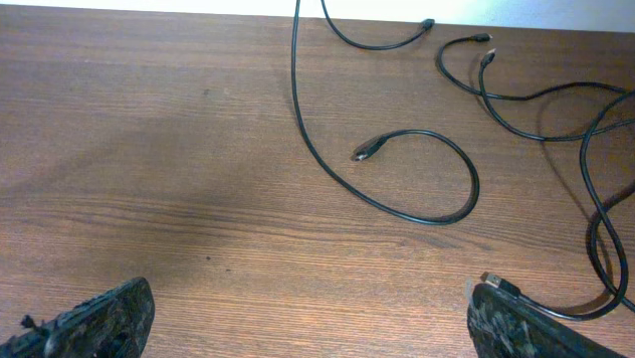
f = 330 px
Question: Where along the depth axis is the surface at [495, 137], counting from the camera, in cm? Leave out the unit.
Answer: 44.3

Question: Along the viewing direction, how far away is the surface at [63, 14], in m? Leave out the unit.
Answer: 0.570

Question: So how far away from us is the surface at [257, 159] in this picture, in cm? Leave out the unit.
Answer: 41.2

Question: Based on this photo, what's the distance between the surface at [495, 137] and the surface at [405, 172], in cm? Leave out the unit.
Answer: 14.6

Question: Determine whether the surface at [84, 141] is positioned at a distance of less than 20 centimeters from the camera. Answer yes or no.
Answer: No.

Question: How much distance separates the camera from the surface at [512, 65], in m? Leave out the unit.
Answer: 0.525

